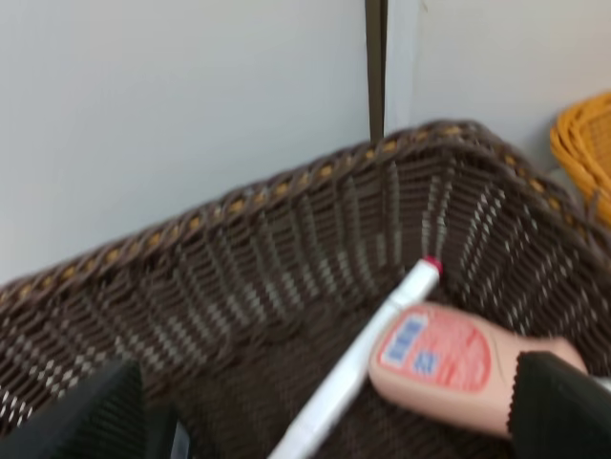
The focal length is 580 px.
After a 10cm push forward along its pointing axis, is the end effector still shy of the dark olive-brown basket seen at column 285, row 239? Yes or no? Answer: yes
Determine the axial distance between the fingertips and the white pink-tipped marker. Measure in centimetres. Number only. Answer: 14.1
sideways move needed to align with the white pink-tipped marker? Measure in centimetres. Answer: right: 2.4
Need depth of the pink small bottle from the camera. Measure in centimetres. Number only. Answer: 26.1
Estimate the left/right move needed to align the gripper with the dark olive-brown basket. Measure in centimetres. Answer: left: 1.5
